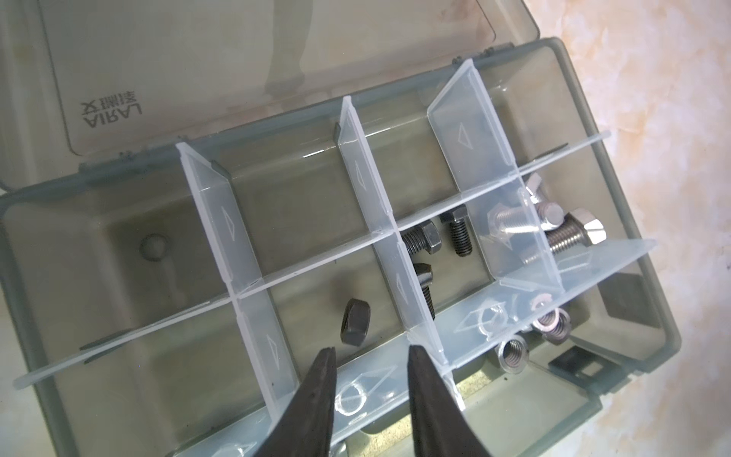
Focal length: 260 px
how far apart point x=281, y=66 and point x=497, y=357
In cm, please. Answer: 23.1
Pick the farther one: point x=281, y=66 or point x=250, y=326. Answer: point x=281, y=66
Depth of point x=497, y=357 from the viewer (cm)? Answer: 16.8
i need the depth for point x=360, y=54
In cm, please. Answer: 18.3
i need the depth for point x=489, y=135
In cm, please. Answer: 13.9
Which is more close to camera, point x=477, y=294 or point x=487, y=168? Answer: point x=487, y=168
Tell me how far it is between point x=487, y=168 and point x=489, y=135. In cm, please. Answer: 1.8
